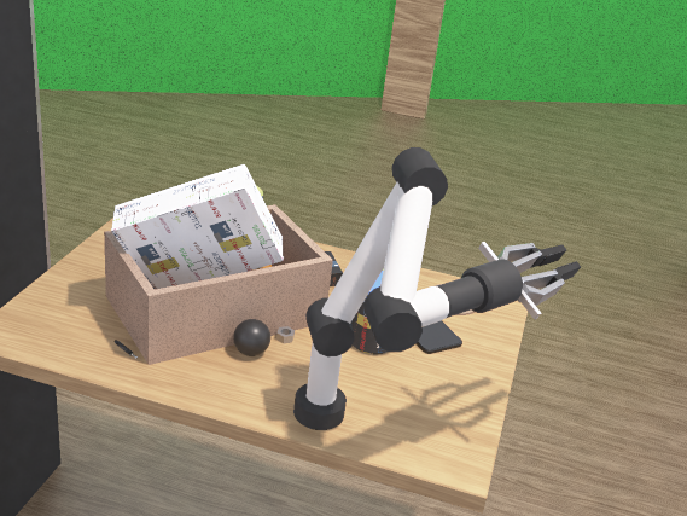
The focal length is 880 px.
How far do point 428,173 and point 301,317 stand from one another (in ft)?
1.458

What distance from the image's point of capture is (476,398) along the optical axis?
130.9 cm

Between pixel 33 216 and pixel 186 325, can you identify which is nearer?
pixel 186 325

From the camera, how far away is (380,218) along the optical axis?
1084 mm

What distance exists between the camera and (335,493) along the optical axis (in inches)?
86.89

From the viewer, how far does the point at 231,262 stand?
1.355 m

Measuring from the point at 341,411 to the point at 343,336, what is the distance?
5.06 inches

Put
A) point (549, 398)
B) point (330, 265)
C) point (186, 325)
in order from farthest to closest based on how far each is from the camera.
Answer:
point (549, 398), point (330, 265), point (186, 325)

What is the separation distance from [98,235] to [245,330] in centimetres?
44.9

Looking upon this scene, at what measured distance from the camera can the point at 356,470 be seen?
1173 millimetres

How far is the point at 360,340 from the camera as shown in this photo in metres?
1.363

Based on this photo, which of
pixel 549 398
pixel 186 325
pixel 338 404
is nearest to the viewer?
pixel 338 404

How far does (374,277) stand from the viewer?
1112mm

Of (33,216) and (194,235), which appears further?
(33,216)

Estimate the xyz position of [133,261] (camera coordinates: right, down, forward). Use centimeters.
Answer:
(-31.2, 0.5, 130.7)

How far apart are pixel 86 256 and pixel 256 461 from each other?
94.0 centimetres

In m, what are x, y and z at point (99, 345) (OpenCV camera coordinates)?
(-0.366, 0.131, 1.318)

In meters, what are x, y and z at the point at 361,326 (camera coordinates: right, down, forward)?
(0.028, 0.106, 1.352)

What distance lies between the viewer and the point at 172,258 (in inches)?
52.66

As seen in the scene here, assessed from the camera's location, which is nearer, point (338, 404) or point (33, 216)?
point (338, 404)

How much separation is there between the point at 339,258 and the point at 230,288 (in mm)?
370

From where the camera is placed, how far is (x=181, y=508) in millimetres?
2109

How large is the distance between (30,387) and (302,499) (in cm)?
70.7
